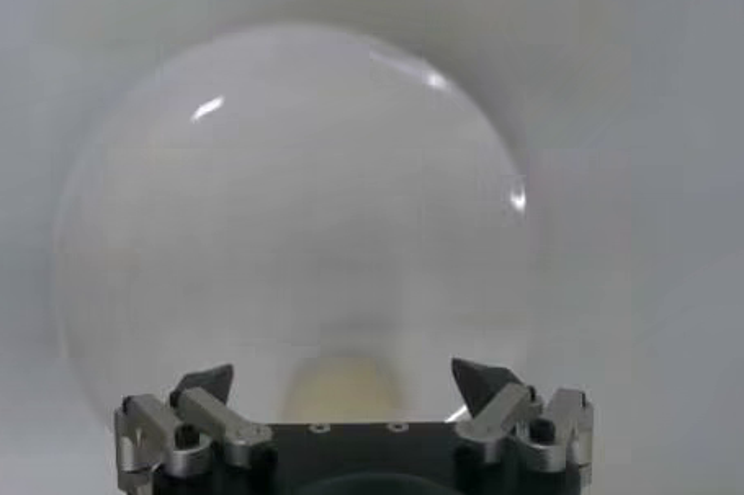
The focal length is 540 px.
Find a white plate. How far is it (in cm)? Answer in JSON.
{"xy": [290, 234], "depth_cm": 36.3}
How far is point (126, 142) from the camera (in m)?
0.34
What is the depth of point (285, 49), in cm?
35.0
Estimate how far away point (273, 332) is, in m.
0.36
